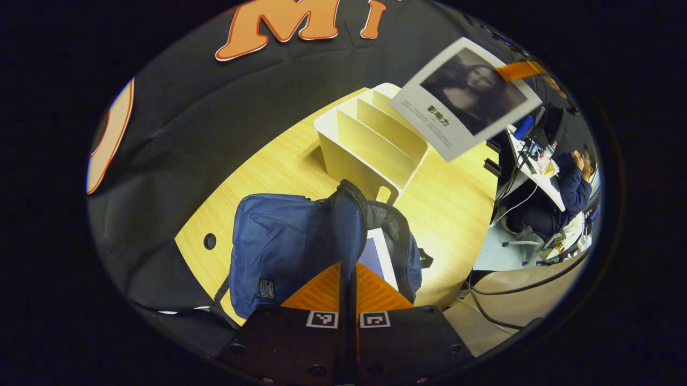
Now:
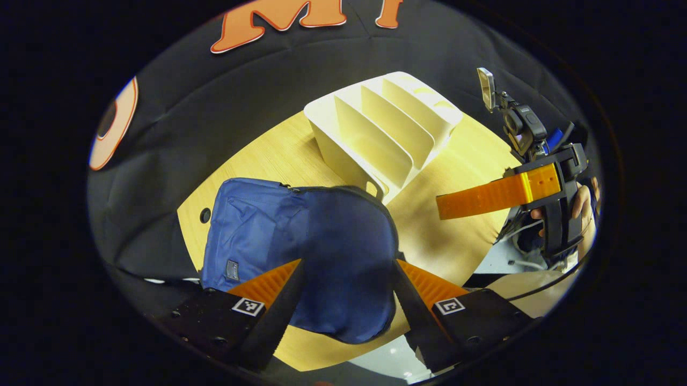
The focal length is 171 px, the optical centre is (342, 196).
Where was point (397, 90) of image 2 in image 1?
[387, 100]
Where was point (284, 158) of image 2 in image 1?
[287, 173]
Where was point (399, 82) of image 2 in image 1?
[388, 93]
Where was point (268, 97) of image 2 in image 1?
[264, 112]
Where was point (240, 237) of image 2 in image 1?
[271, 254]
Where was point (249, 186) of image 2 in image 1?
[273, 202]
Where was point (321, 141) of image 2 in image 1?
[328, 153]
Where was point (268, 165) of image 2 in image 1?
[271, 182]
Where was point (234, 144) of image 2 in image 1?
[232, 162]
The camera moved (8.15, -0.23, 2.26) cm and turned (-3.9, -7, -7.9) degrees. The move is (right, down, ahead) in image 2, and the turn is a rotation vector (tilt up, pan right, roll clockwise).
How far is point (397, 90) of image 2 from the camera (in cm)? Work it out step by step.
Same point in image 1: (387, 100)
Lens distortion: too large to triangulate
Depth by eye ≈ 35.6 cm
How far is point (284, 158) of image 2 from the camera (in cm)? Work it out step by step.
Same point in image 1: (287, 173)
Lens distortion: too large to triangulate
Depth by eye ≈ 46.8 cm
